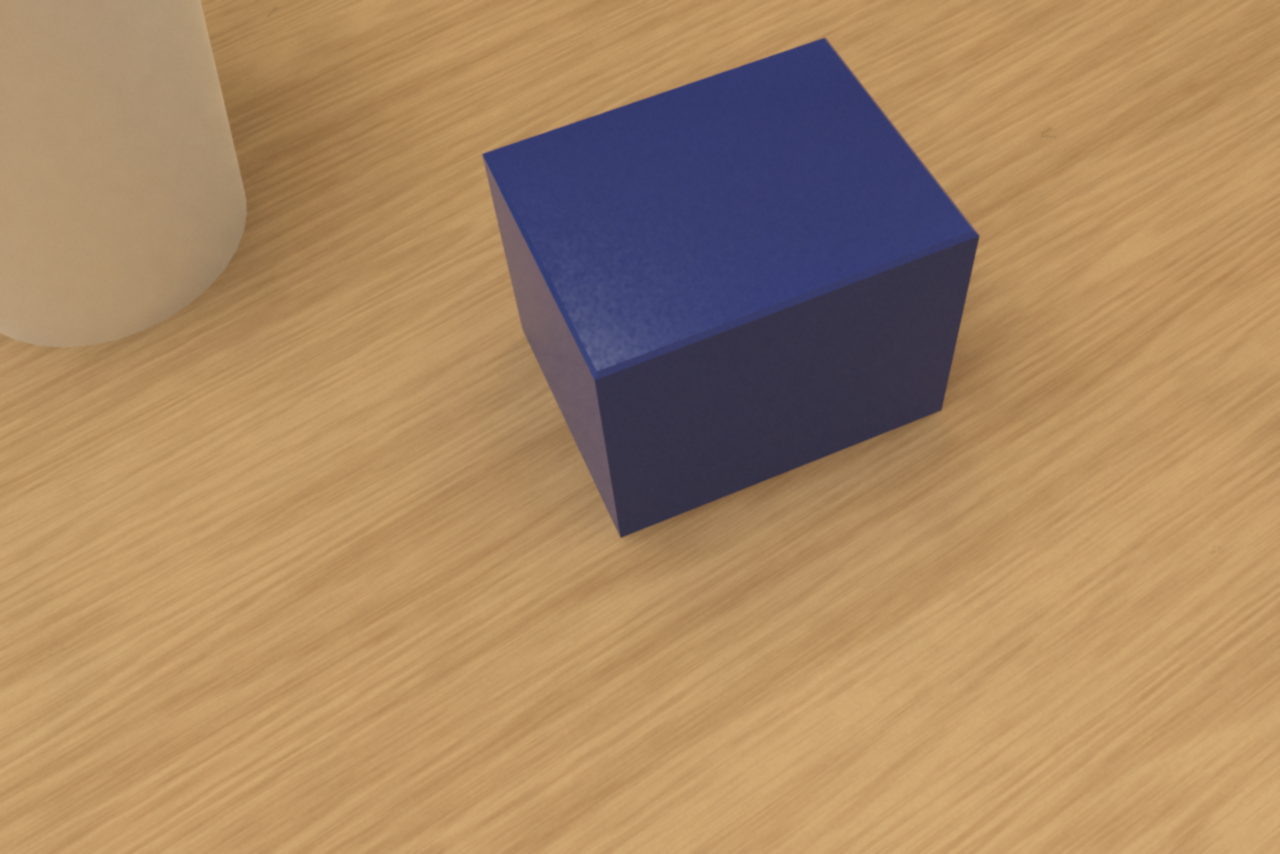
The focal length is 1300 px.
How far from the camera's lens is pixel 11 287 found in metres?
0.25

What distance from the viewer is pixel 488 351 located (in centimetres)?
26.4

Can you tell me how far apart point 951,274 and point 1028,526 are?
51mm

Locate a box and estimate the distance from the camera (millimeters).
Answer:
(732, 279), 205 millimeters

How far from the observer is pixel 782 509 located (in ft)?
0.78

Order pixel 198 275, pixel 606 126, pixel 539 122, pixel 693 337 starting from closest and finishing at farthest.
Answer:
pixel 693 337 → pixel 606 126 → pixel 198 275 → pixel 539 122

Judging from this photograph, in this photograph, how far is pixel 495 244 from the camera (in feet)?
0.92

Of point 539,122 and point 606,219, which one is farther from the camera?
point 539,122

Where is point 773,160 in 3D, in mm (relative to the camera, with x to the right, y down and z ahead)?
(22, -45, 218)

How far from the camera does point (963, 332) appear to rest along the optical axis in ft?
0.85

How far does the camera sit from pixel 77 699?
0.23 metres

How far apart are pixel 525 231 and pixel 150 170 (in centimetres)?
8.0

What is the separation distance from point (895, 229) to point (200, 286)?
150 millimetres

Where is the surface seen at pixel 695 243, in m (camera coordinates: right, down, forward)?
(0.009, -0.029, 0.209)

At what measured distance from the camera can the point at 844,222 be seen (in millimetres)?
210

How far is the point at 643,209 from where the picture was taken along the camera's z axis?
21.4cm

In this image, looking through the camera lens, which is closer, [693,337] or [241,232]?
[693,337]
